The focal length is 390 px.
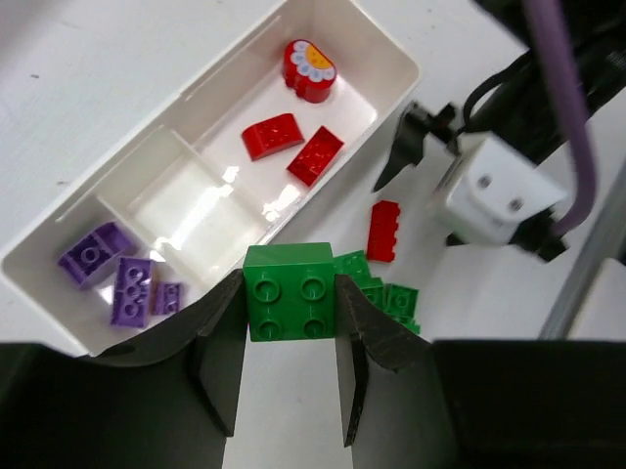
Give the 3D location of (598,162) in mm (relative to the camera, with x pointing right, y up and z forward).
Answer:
(371, 96, 482)

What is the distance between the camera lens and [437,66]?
46.2cm

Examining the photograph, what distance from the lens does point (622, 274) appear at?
1.517ft

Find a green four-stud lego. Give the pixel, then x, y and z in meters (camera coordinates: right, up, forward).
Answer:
(290, 293), at (-0.005, -0.019, 0.133)

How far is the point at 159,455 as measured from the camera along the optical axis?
0.215ft

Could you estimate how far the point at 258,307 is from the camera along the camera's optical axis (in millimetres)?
134

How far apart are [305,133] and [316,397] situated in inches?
11.19

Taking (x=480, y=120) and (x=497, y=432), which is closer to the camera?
(x=497, y=432)

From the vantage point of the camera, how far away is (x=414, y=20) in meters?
0.465

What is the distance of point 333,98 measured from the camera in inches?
17.21

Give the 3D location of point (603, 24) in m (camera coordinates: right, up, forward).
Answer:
(0.152, 0.109, 0.195)

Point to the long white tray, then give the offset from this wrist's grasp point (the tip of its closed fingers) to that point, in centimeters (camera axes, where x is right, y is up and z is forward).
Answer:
[201, 93], offset (-9.0, 14.9, 20.0)

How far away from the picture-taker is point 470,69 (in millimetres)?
468

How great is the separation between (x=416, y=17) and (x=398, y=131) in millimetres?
295

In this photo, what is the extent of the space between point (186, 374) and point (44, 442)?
0.034 metres

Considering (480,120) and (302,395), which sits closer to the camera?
(480,120)

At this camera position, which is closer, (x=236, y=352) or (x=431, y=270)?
(x=236, y=352)

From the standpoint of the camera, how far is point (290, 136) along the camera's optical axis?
0.408 meters

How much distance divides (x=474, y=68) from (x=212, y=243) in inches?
14.93
